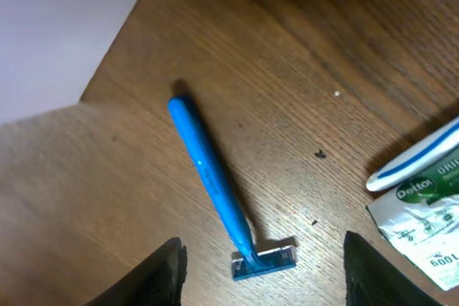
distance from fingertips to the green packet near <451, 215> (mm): 85
